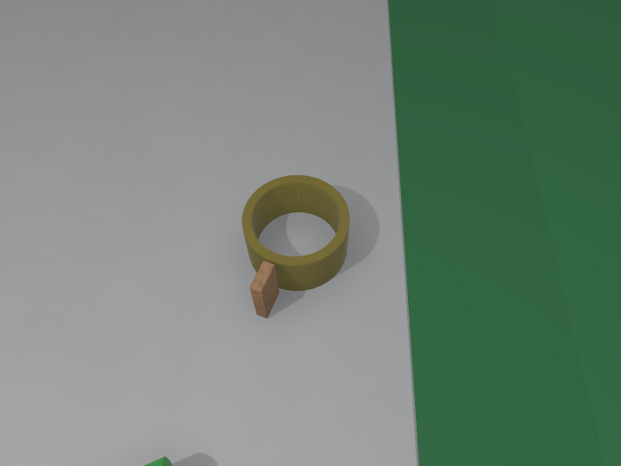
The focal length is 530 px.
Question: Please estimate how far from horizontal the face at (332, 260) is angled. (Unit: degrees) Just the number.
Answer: 90

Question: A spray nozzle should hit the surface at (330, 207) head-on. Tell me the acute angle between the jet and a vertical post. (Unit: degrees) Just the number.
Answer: 90

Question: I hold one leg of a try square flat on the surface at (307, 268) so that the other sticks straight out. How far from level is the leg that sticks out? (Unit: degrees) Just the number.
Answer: 0

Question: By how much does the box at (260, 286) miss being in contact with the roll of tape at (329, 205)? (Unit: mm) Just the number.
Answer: 4

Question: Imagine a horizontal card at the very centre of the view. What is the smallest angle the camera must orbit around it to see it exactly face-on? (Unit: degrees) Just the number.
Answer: 32

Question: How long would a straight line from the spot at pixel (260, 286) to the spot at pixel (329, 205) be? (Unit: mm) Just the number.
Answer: 110

